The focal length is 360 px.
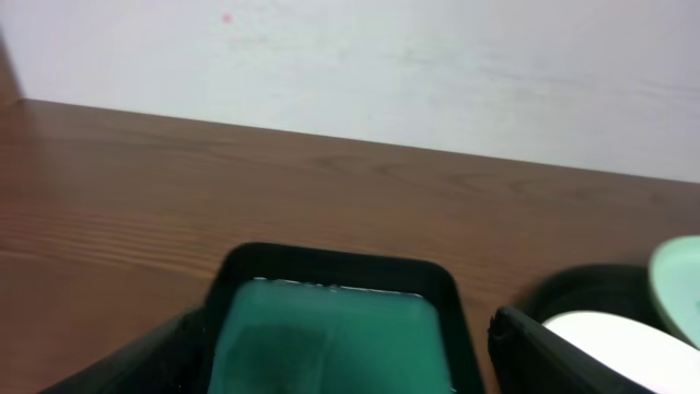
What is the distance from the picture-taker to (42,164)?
45.4 centimetres

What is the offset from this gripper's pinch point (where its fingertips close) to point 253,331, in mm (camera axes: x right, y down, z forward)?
(-76, 68, 176)

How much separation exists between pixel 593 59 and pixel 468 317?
0.454m

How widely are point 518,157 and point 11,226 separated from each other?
68.9cm

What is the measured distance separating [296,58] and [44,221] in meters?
0.375

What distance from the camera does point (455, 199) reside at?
1.579 feet

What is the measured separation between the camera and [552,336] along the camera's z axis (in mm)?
75

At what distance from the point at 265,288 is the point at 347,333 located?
3.28 inches

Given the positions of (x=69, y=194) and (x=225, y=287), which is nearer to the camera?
(x=225, y=287)

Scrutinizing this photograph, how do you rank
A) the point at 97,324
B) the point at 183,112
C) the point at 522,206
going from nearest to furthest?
the point at 97,324 < the point at 522,206 < the point at 183,112

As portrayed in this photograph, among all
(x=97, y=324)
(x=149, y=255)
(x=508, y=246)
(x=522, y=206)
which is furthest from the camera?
(x=522, y=206)

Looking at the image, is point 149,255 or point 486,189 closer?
point 149,255

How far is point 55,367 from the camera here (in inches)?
9.58

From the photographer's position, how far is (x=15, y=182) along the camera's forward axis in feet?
1.369

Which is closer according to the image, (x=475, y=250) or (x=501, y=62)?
(x=475, y=250)

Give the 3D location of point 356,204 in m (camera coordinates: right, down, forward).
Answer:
(0.004, 0.008, 0.445)

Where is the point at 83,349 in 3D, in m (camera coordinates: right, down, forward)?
(-0.196, 0.111, 0.256)

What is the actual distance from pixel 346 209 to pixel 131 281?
0.230 metres

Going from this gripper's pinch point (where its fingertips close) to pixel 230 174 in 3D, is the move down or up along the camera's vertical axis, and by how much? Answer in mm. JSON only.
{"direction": "up", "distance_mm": 65}

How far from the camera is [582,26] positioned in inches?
19.69

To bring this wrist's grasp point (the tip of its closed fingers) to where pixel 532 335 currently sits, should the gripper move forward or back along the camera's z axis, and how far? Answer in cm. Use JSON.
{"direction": "back", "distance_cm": 1.9}

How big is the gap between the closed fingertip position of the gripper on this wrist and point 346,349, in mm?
190

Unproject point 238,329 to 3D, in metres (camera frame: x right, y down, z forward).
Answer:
(-0.087, 0.101, 0.271)

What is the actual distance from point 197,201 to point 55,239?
137 millimetres

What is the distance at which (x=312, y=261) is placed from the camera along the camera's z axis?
317 mm

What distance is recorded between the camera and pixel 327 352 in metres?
0.263

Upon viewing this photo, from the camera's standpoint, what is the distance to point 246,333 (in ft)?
0.881
